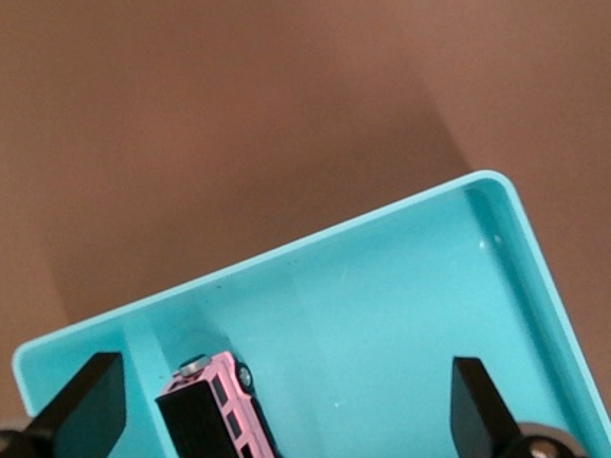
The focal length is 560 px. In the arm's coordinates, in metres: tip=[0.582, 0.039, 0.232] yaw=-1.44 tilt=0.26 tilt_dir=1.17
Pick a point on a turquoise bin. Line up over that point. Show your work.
Turquoise bin: at (349, 320)
Going straight down, the gripper lands at: (385, 253)
Offset right in the picture ≈ -0.026 m
Offset up in the picture ≈ -0.048 m
Picture right, in the arm's axes = (cos(yaw), sin(yaw)) = (cos(-1.44), sin(-1.44)) = (0.130, -0.991)
Picture up, in the arm's axes = (-sin(yaw), cos(yaw)) = (0.991, 0.130)
Move = offset right × picture right + offset up × picture up = -0.026 × (0.130, -0.991) + (-0.048) × (0.991, 0.130) = (-0.051, 0.020) m
New position = tip + move = (0.582, 0.039) + (-0.051, 0.020) = (0.531, 0.059) m
Length of the move = √((-0.051)² + 0.020²) = 0.055 m
Lined up already (within 0.02 m)? 0.055 ≥ 0.02, so no
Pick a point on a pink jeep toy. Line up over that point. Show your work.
Pink jeep toy: at (208, 406)
Going straight down, the gripper lands at: (385, 253)
Offset right in the picture ≈ -0.110 m
Offset up in the picture ≈ -0.093 m
Picture right, in the arm's axes = (cos(yaw), sin(yaw)) = (cos(-1.44), sin(-1.44)) = (0.130, -0.991)
Picture up, in the arm's axes = (-sin(yaw), cos(yaw)) = (0.991, 0.130)
Move = offset right × picture right + offset up × picture up = -0.110 × (0.130, -0.991) + (-0.093) × (0.991, 0.130) = (-0.106, 0.097) m
New position = tip + move = (0.582, 0.039) + (-0.106, 0.097) = (0.476, 0.136) m
Length of the move = √((-0.106)² + 0.097²) = 0.144 m
Lined up already (within 0.02 m)? 0.144 ≥ 0.02, so no
